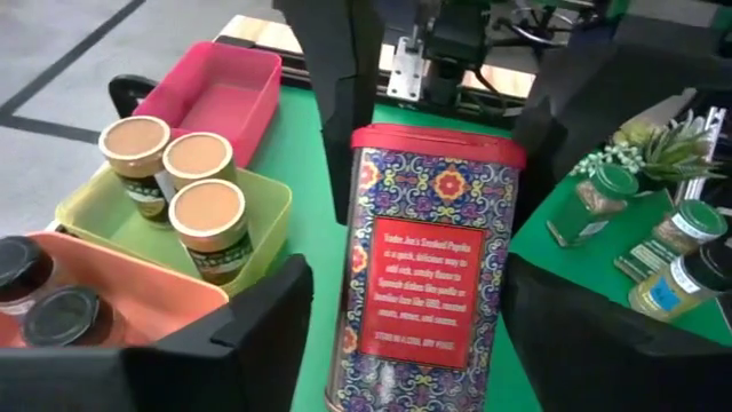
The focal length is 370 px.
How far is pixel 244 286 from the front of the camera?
34.2 centimetres

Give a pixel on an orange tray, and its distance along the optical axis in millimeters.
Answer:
[137, 303], 344 millimeters

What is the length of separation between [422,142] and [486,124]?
21.39 inches

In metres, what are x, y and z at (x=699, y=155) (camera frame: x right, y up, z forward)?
(0.423, 0.070, 0.470)

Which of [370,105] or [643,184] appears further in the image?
[643,184]

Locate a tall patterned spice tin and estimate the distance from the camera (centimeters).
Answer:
(426, 276), 9.5 centimeters

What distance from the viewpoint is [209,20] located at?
2.288 m

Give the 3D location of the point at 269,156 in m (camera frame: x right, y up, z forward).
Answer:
(-0.135, 0.072, 0.498)

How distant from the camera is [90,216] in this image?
0.366 metres

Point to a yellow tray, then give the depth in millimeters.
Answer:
[269, 205], 408 millimeters

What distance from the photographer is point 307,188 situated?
47.1cm

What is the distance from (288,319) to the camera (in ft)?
0.267

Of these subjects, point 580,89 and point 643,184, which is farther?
point 643,184

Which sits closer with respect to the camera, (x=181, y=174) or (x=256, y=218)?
(x=181, y=174)

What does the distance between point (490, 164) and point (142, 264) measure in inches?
11.73

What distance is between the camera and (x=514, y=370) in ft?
1.175

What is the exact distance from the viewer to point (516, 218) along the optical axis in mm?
113

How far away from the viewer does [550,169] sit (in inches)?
4.04

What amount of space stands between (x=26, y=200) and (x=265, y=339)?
1.809m

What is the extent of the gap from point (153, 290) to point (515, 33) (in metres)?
2.439
